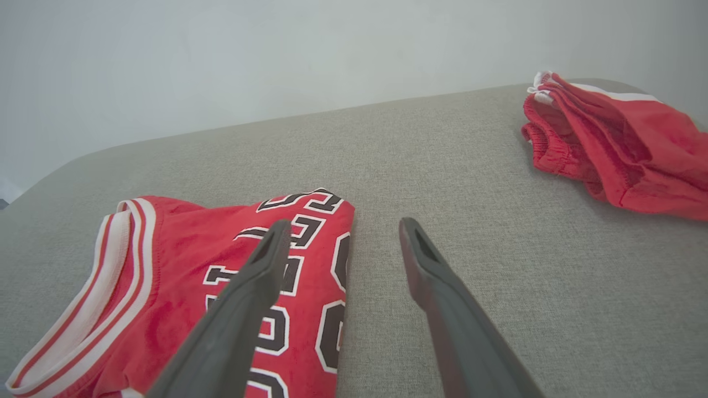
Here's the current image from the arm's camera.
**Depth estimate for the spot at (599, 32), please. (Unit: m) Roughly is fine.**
about 0.45 m

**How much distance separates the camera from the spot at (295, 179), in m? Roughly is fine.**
about 0.28 m

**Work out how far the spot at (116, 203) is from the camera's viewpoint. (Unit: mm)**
about 315 mm

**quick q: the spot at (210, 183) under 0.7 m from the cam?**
yep

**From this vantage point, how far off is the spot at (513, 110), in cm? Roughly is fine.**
about 32 cm

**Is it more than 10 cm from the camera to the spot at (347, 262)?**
yep

